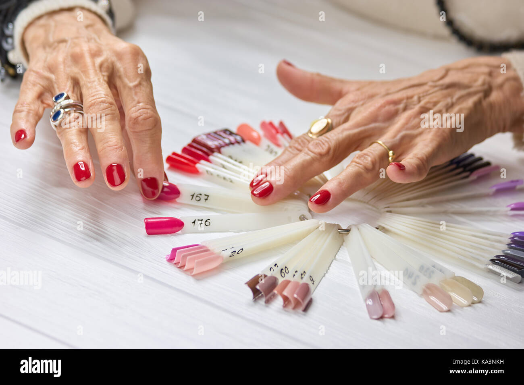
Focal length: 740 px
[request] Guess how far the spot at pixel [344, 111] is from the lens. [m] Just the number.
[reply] 0.449
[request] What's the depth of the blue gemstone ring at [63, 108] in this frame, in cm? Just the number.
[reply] 40.2
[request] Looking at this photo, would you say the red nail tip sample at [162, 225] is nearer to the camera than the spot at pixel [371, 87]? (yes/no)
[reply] yes
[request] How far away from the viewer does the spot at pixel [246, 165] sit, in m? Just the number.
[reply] 0.441
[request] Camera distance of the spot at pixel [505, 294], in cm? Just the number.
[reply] 37.4
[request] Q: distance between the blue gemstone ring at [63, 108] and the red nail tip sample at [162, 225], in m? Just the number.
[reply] 0.087
